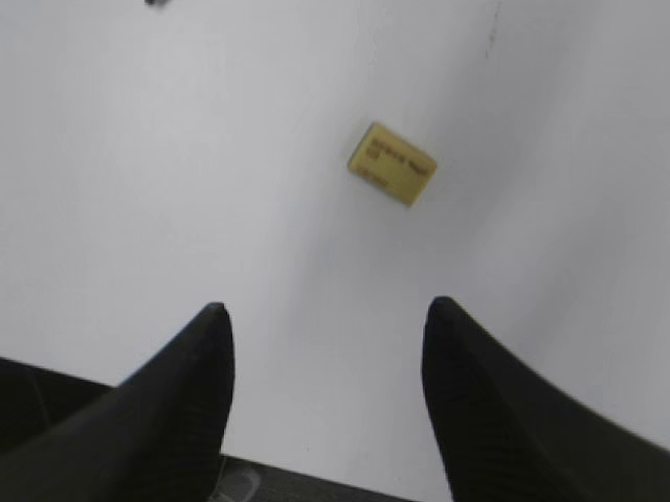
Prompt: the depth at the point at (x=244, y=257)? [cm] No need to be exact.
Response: ~24 cm.

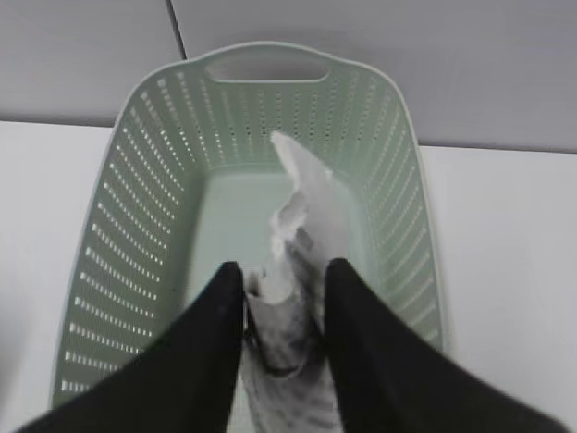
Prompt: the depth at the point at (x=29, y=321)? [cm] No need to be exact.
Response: ~26 cm.

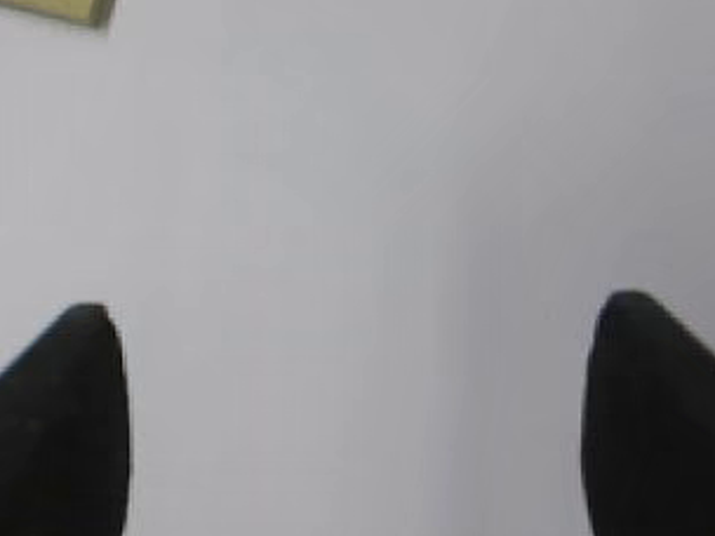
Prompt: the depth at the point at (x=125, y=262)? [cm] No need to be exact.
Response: ~31 cm.

